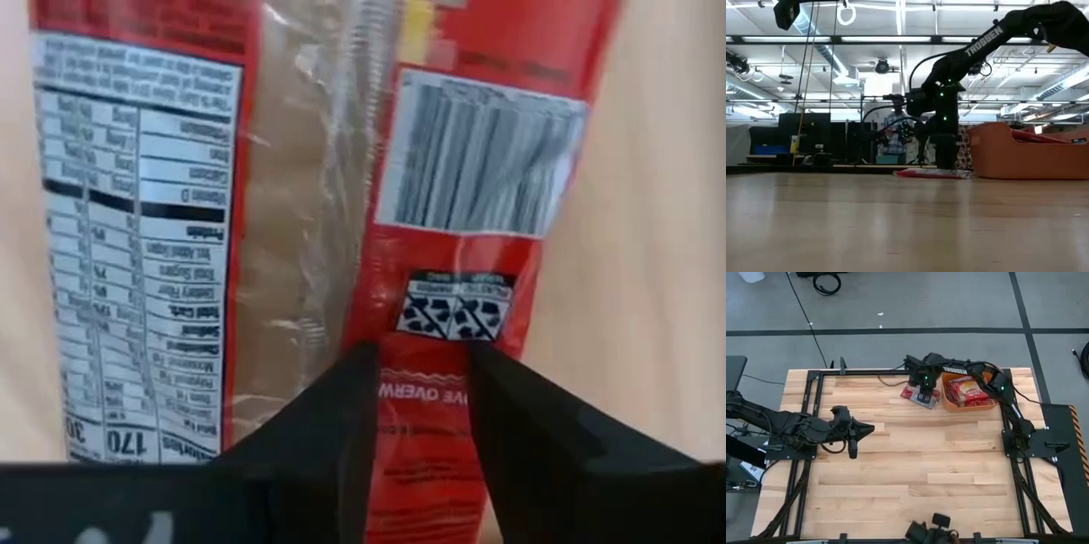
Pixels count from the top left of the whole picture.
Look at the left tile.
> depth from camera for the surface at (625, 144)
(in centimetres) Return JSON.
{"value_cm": 9.9}
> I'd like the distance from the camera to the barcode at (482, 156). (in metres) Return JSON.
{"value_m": 0.083}
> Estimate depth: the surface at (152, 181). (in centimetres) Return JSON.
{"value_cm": 8.1}
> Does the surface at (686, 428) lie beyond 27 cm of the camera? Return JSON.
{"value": false}
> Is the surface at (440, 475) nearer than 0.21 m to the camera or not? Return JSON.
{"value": true}
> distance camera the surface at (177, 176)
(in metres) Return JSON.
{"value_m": 0.082}
